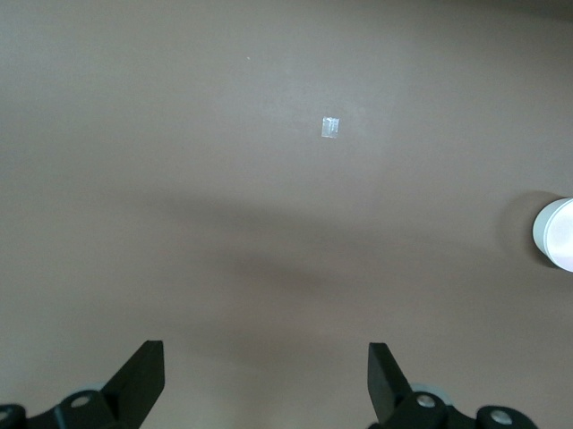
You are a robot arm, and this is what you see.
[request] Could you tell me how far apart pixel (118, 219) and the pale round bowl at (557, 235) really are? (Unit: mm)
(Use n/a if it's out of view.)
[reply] 696 millimeters
